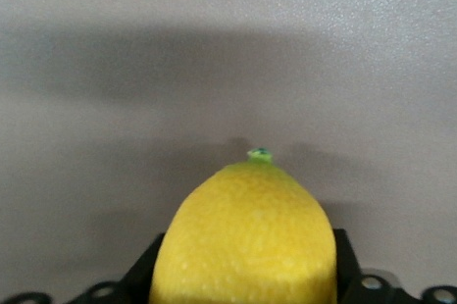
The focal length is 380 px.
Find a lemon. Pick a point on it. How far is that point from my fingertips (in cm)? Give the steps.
Where the fingertips would meet: pixel (251, 244), depth ≈ 16.4 cm
Lemon: pixel (245, 266), depth ≈ 10.2 cm
Ahead = object depth - fingertip depth = 10.2 - 16.4 = -6.2 cm
Right of the fingertips ≈ 0.2 cm
Down from the fingertips ≈ -1.7 cm
Distance = √(ahead² + right² + down²) = √((-6.2)² + 0.2² + (-1.7)²) = 6.4 cm
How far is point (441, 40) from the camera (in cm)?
15.8
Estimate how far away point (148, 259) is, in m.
0.131
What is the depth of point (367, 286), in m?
0.110
